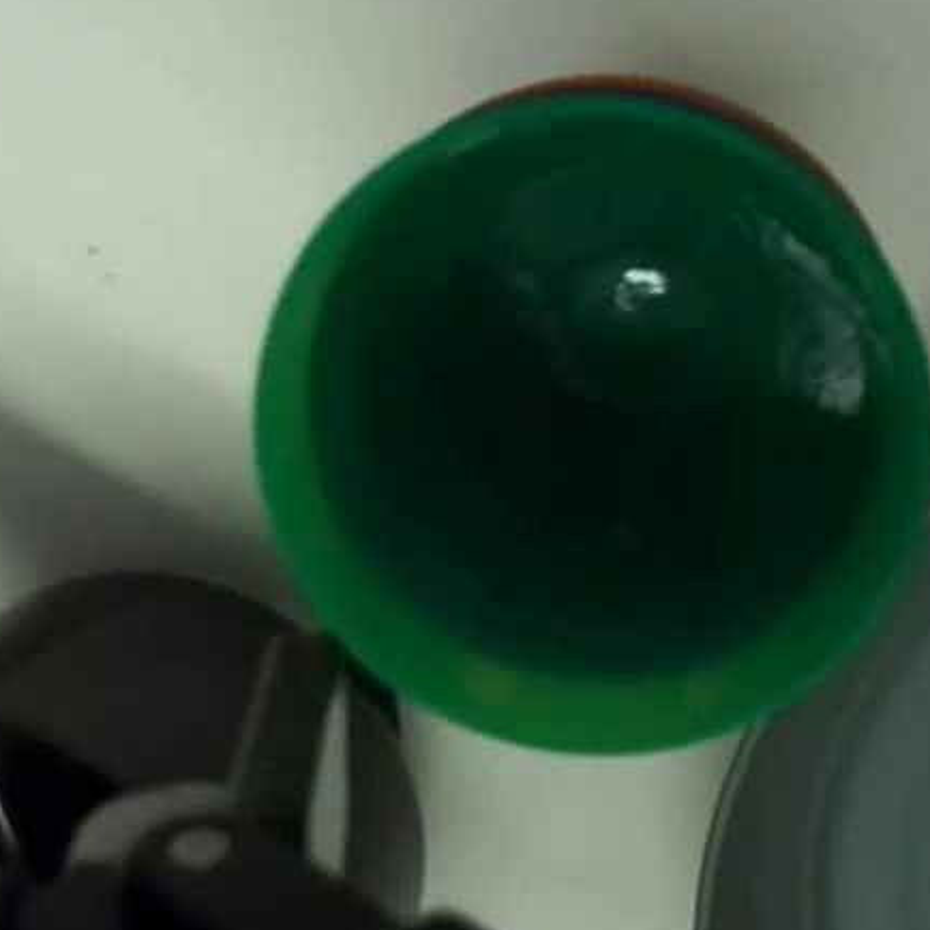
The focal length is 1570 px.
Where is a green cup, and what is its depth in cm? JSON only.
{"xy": [594, 388], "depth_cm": 26.3}
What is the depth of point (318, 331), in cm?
20.5
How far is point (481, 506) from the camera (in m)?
0.246
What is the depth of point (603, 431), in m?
0.263
